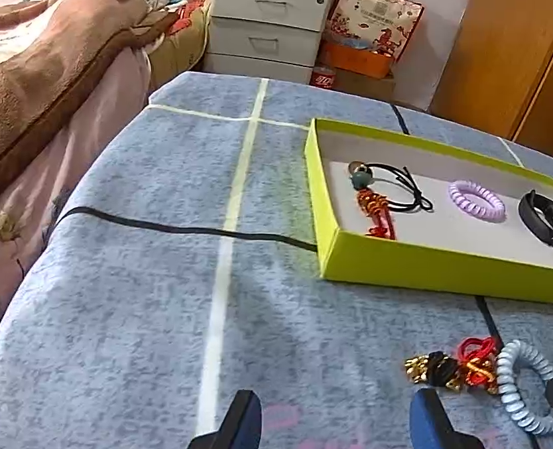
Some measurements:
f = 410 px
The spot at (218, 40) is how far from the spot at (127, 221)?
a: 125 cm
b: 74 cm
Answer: a
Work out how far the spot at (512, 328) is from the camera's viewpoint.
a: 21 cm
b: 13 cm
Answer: a
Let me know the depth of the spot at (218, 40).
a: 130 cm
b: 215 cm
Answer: a
